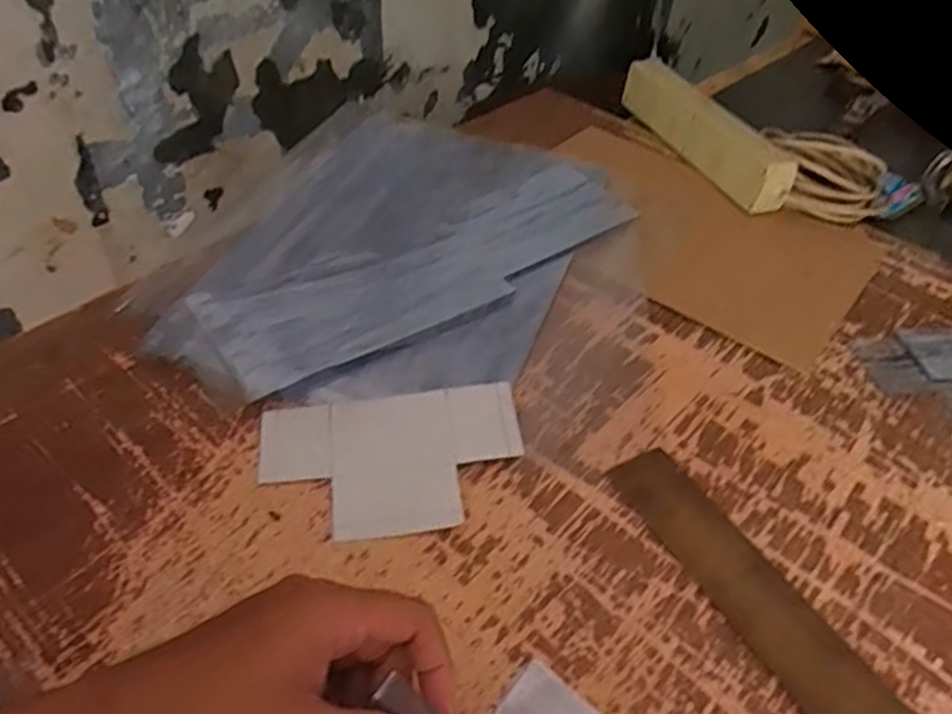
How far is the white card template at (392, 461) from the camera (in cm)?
46.3
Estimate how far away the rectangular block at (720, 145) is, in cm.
78.9
